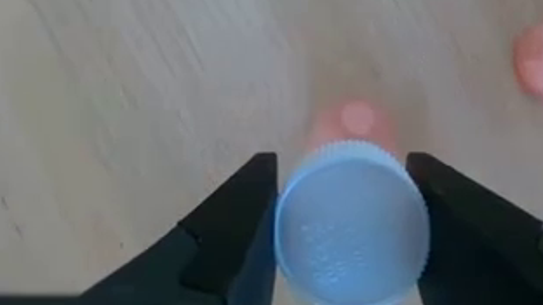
<question>Give an estimate of the distance between the spot at pixel (110, 114) and the pink bottle near (340, 218).
A) 0.339 meters
B) 0.177 meters
C) 0.049 meters
D) 0.093 meters</question>
<answer>D</answer>
<question>Of the pink bottle near (340, 218) and the spot at pixel (110, 114), which has the smaller depth?
A) the pink bottle near (340, 218)
B) the spot at pixel (110, 114)</question>
<answer>A</answer>
<question>Between the spot at pixel (67, 94) and the spot at pixel (260, 6), which is nearer the lens?
A) the spot at pixel (67, 94)
B) the spot at pixel (260, 6)</question>
<answer>B</answer>
<question>From the camera's point of view, is the spot at pixel (28, 149) or the spot at pixel (180, 33) farther away?
A) the spot at pixel (180, 33)
B) the spot at pixel (28, 149)</question>
<answer>B</answer>
<question>distance camera the spot at pixel (495, 11)
A) 0.298 meters
B) 0.146 meters</question>
<answer>B</answer>
<question>Estimate the distance from the camera to the spot at pixel (418, 145).
A) 0.287 meters
B) 0.150 meters
C) 0.041 meters
D) 0.078 meters</question>
<answer>B</answer>
<question>Judging from the image, how far is the spot at pixel (260, 6) from the spot at pixel (495, 11)?
A) 0.064 meters
B) 0.096 meters</question>
<answer>A</answer>
<question>Distance of the spot at pixel (67, 94) relative to the spot at pixel (28, 149)?
A) 0.106 meters
B) 0.036 meters
C) 0.062 meters</question>
<answer>B</answer>
